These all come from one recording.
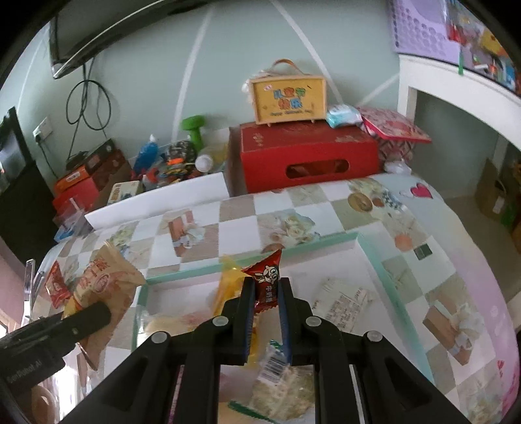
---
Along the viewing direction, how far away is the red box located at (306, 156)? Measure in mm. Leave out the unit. 410
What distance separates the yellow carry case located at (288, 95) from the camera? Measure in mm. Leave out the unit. 440
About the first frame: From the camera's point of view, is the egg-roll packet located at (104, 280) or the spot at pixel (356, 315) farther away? spot at pixel (356, 315)
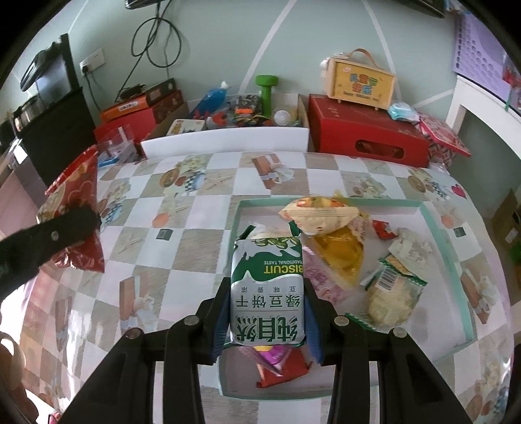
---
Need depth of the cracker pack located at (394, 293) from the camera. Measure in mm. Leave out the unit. 152
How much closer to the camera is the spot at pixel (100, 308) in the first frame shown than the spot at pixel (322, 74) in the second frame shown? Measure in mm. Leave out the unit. 378
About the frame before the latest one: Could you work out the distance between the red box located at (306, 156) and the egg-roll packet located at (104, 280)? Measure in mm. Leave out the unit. 416
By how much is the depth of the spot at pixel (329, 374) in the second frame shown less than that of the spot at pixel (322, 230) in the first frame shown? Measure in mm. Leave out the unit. 130
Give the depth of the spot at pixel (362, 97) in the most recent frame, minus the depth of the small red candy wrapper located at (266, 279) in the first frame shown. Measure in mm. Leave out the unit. 332
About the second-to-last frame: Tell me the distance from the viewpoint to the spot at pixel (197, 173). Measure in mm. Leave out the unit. 488
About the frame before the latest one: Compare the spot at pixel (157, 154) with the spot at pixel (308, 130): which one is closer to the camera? spot at pixel (308, 130)
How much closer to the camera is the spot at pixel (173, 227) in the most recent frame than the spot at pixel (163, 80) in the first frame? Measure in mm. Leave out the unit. 155
